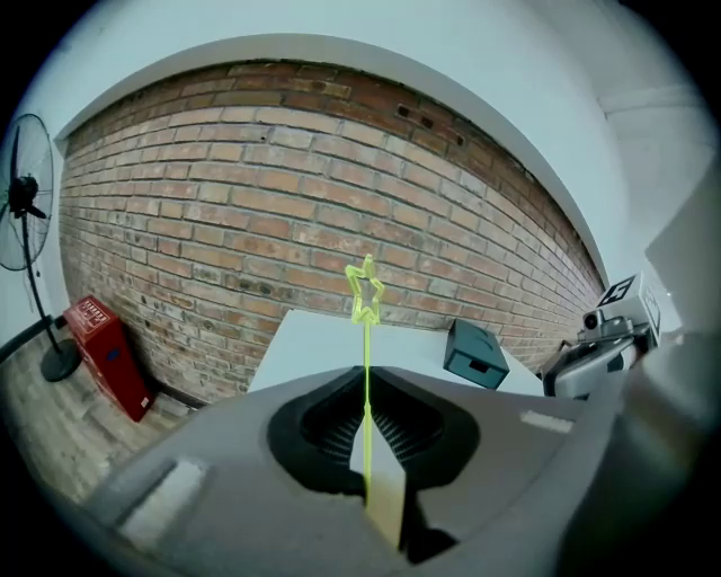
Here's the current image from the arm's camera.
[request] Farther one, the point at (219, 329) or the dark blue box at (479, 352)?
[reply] the point at (219, 329)
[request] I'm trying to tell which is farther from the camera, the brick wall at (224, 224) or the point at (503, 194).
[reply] the point at (503, 194)
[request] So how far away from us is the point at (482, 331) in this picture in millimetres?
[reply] 482 millimetres
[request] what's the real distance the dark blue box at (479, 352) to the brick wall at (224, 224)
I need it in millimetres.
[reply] 743 millimetres
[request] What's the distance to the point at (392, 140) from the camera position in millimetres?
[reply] 367 millimetres
